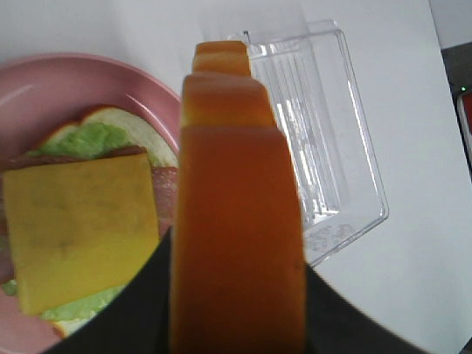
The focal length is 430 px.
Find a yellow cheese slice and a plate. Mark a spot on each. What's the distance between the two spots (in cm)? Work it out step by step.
Yellow cheese slice: pixel (81, 218), depth ~ 25.3 cm
Plate: pixel (17, 101), depth ~ 26.6 cm
Difference in the image plane ~ 8.1 cm
Depth difference = 26.6 - 25.3 = 1.3 cm
Straight-line distance = sqrt(difference in the image plane**2 + depth difference**2) = sqrt(8.1**2 + 1.3**2) = 8.2 cm
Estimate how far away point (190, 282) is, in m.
0.07
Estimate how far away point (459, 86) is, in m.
1.69
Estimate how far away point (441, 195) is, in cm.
57.1
